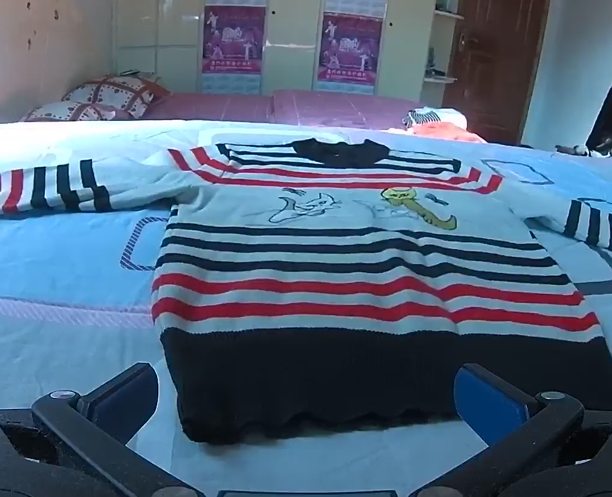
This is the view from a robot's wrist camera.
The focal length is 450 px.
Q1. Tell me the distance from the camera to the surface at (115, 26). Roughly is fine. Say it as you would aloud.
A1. Eight feet.

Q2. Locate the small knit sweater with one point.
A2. (357, 265)

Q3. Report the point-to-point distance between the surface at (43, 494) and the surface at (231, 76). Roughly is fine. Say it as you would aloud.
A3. Ten feet.

